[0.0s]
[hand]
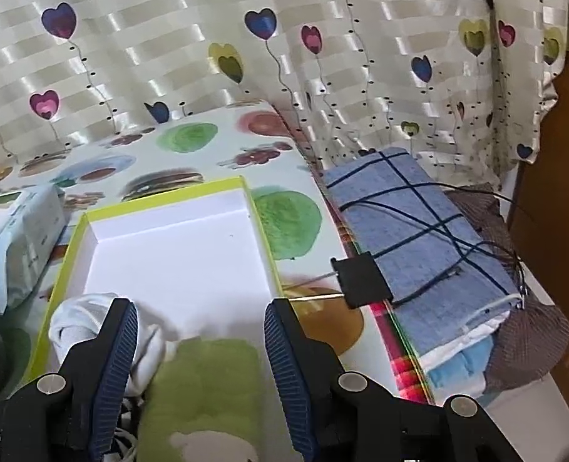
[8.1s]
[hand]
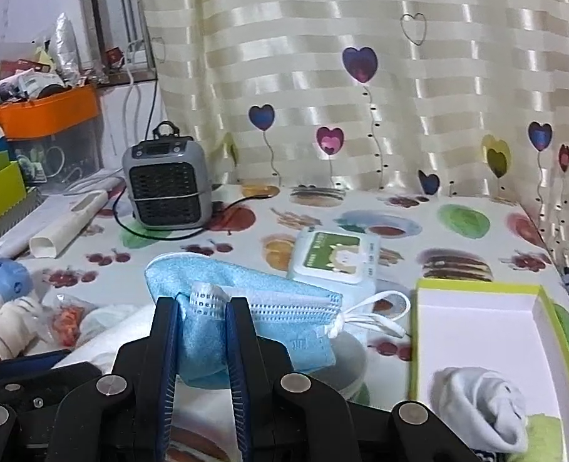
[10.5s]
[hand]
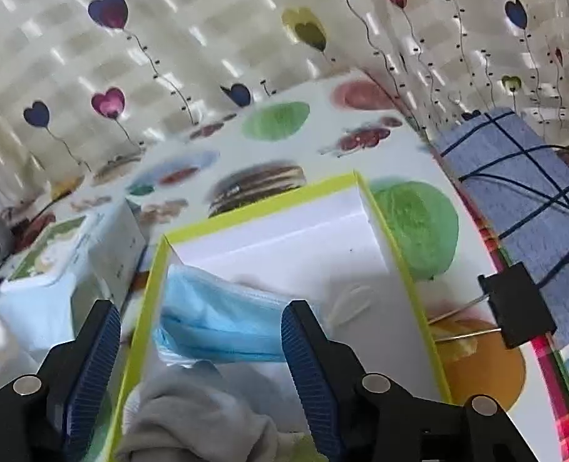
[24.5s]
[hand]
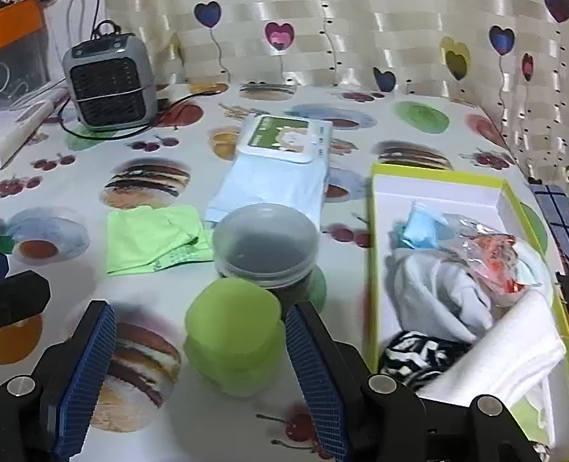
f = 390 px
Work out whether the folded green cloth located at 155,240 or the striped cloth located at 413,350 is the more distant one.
the folded green cloth

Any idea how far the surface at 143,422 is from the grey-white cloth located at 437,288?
19.5cm

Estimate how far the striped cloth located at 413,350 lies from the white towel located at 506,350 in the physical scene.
5.9cm

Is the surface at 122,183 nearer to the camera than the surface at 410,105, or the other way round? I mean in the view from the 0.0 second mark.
the surface at 122,183

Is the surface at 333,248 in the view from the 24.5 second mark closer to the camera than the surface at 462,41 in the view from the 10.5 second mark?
yes

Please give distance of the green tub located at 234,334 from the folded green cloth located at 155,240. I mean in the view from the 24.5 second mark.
15.9cm

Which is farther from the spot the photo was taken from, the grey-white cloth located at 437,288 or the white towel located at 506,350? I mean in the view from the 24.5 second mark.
the grey-white cloth

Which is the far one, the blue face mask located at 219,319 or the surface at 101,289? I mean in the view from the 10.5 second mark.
the surface at 101,289

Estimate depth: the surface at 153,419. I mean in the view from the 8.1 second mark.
6.6cm

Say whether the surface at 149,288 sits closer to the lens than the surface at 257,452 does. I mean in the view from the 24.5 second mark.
no

